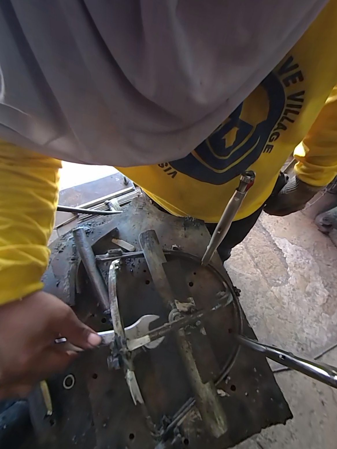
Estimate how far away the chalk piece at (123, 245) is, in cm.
37.8
